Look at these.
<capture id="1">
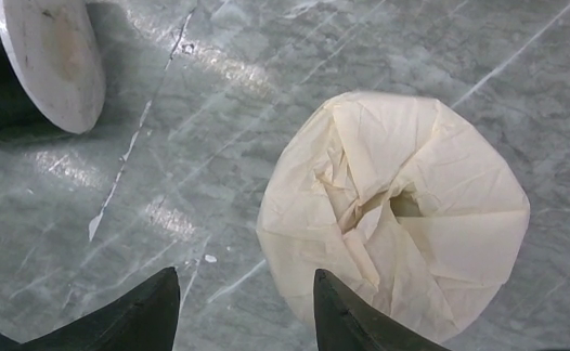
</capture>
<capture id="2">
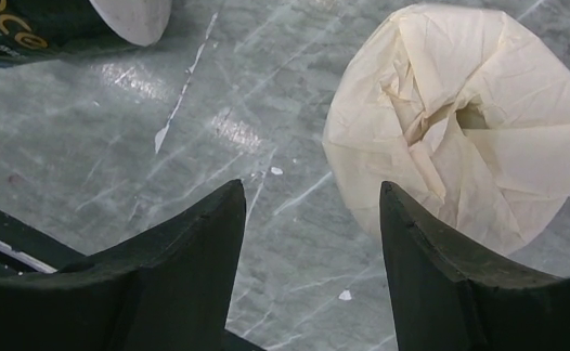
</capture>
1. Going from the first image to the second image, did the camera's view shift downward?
yes
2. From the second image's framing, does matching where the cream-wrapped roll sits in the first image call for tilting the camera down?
no
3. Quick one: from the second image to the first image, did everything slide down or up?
down
